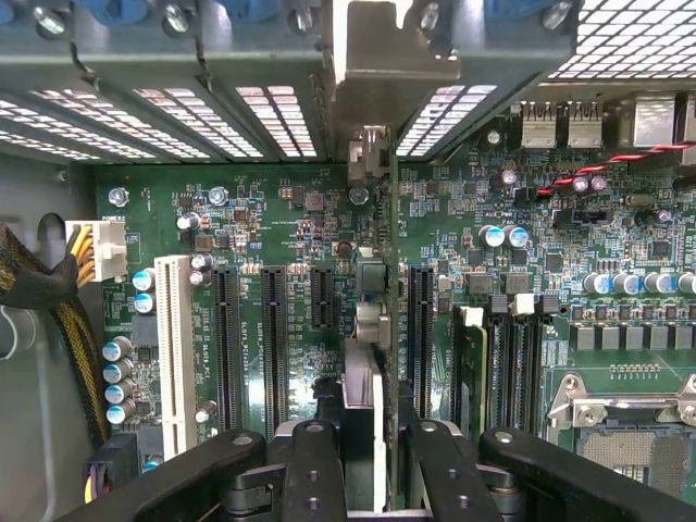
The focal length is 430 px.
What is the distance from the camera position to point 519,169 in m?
0.177

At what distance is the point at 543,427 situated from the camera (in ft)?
0.614

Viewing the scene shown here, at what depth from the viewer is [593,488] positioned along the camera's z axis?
0.082 metres

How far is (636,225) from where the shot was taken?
0.180m

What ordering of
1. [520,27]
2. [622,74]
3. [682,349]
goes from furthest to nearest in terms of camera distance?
[682,349], [622,74], [520,27]

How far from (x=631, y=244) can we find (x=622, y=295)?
22 millimetres

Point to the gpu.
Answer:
(369,327)

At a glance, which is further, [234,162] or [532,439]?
[234,162]

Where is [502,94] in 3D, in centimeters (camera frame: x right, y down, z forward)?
(3.3, -3.7, 9.0)

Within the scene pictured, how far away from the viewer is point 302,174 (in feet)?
0.584

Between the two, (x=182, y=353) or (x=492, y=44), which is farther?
(x=182, y=353)

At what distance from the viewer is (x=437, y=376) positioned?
184mm

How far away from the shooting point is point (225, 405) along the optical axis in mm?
183

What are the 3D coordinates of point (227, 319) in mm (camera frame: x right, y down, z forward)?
(-50, 22, 180)

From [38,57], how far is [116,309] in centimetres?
13.3

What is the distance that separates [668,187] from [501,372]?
0.345ft

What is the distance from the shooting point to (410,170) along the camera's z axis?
0.178m

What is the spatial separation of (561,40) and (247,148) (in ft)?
0.342
